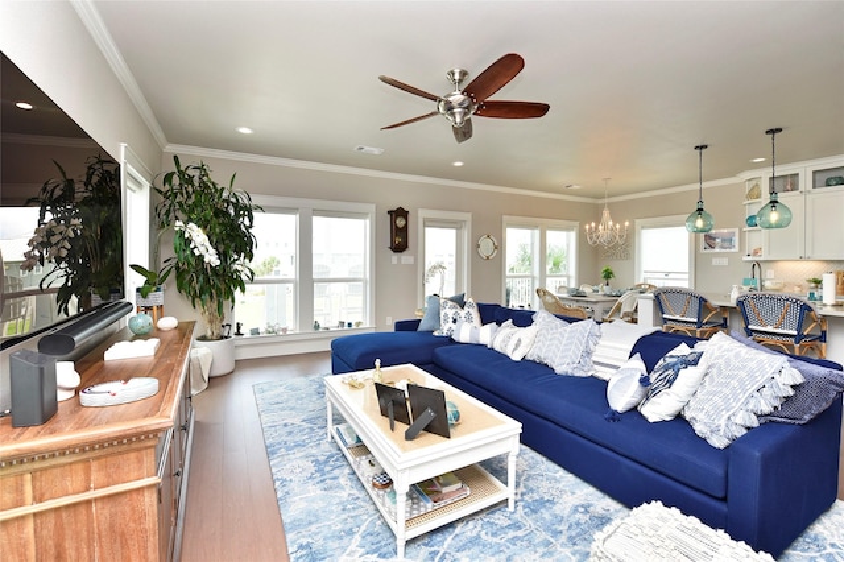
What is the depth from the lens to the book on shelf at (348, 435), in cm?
255.3
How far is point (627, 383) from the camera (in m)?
2.09
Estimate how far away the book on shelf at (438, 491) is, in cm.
192.8
